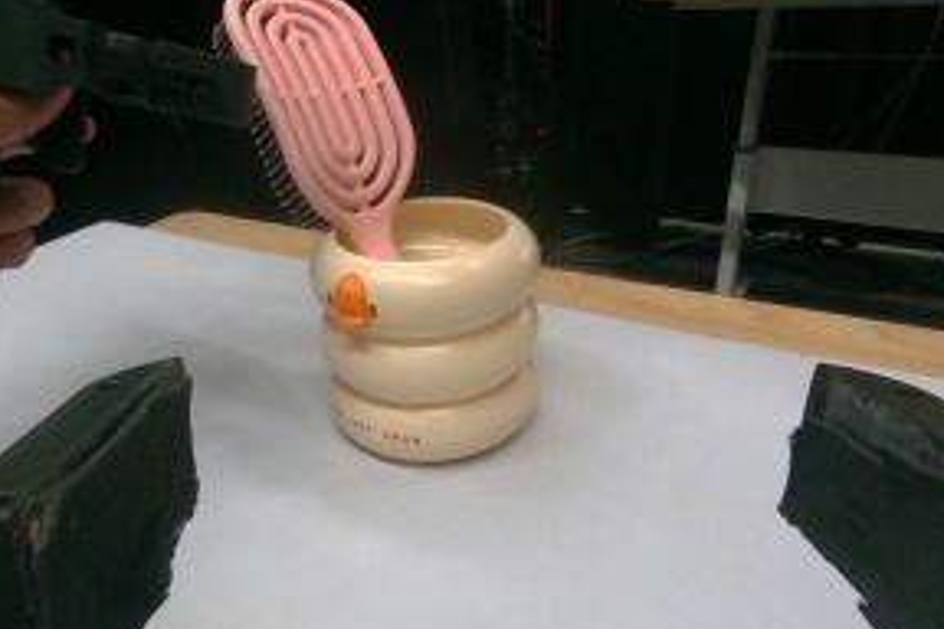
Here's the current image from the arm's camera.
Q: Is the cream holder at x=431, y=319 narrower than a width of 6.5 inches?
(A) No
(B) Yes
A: B
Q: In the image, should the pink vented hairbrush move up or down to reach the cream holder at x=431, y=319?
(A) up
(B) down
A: B
